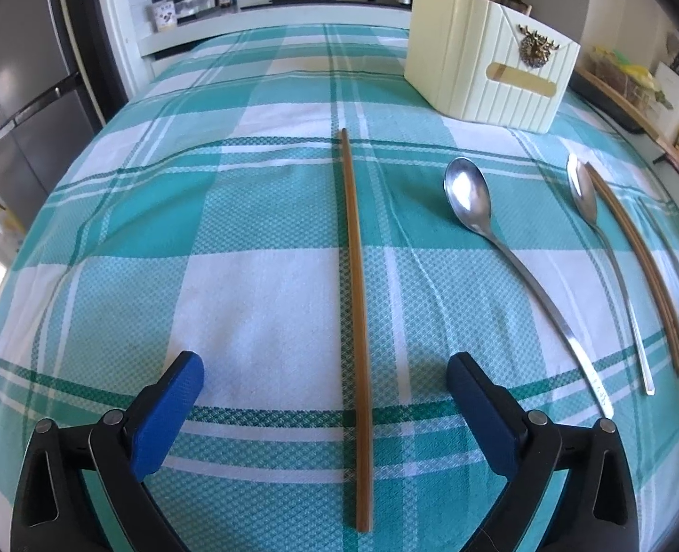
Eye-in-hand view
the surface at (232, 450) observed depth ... 8.9 cm.
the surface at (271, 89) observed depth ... 24.6 cm.
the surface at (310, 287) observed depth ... 12.9 cm.
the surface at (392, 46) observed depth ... 37.5 cm.
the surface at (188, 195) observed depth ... 15.9 cm.
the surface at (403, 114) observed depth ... 22.2 cm.
